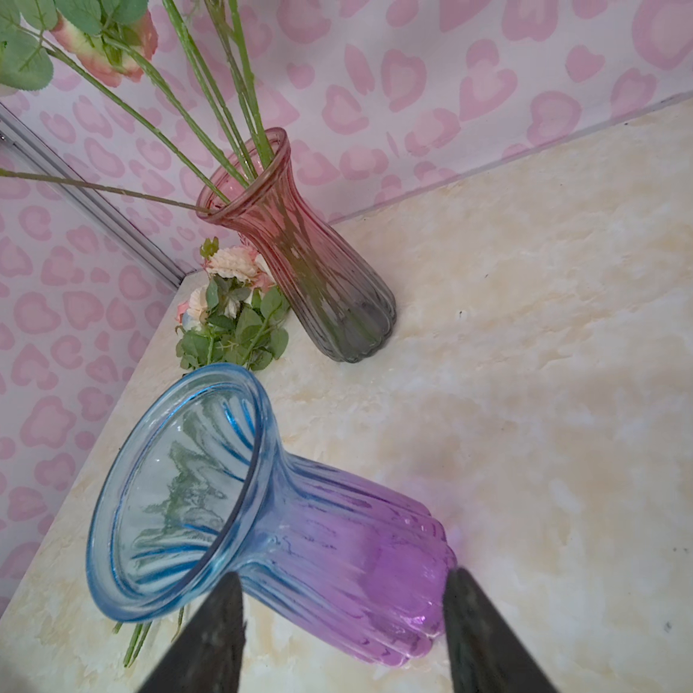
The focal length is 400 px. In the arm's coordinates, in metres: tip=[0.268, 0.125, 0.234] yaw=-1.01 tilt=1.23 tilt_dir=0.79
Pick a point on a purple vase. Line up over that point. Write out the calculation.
Purple vase: pixel (210, 504)
Going straight down, the gripper lands at: (541, 667)
Gap right in the picture ≈ -0.104 m
Gap up in the picture ≈ 0.056 m
Picture right, in the arm's axes = (cos(yaw), sin(yaw)) = (cos(-1.01), sin(-1.01)) = (0.532, -0.847)
Picture up, in the arm's axes = (-sin(yaw), cos(yaw)) = (0.847, 0.532)
Move = gap right · picture right + gap up · picture up = -0.104 · (0.532, -0.847) + 0.056 · (0.847, 0.532) = (-0.008, 0.118) m
Goal = tip + move = (0.268, 0.125) + (-0.008, 0.118) = (0.260, 0.243) m
Distance to move = √((-0.008)² + 0.118²) = 0.118 m
Lined up to begin with (within 0.02 m)? 0.118 ≥ 0.02, so no
